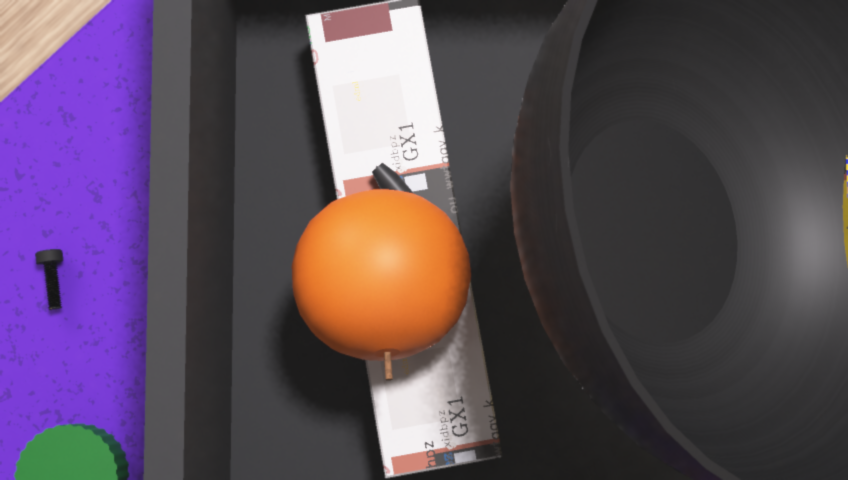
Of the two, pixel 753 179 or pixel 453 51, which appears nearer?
pixel 753 179

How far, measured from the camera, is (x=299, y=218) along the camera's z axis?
0.60 metres

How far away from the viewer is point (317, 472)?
0.58 metres

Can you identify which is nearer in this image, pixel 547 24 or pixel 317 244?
pixel 317 244

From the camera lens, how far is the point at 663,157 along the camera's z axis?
0.50m

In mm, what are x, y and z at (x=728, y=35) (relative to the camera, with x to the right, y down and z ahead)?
(108, -73, 497)

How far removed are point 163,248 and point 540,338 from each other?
18.3 cm

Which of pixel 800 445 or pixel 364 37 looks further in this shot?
pixel 364 37

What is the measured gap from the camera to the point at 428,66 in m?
0.56

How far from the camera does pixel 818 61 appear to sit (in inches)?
19.79

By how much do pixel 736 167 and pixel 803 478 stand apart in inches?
4.85

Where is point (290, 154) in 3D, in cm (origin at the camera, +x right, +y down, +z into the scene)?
(-5.7, -3.7, 59.9)

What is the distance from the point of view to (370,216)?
1.624 ft

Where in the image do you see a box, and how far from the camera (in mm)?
(408, 139), 560 mm

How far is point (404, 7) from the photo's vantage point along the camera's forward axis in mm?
566

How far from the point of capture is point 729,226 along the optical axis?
0.51m

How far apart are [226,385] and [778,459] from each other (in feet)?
0.75

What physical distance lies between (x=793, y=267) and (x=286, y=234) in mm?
212
